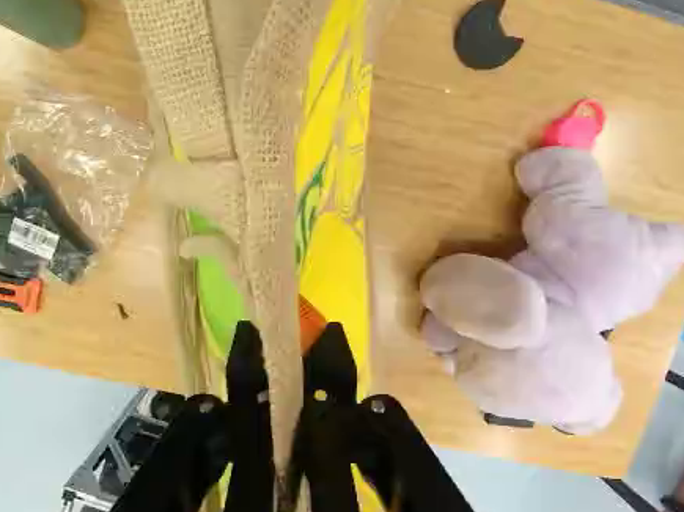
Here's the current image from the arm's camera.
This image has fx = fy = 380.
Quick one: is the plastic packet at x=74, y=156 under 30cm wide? Yes
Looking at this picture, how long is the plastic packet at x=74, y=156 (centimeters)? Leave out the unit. 22.4
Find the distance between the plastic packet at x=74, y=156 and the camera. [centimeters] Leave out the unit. 45.6
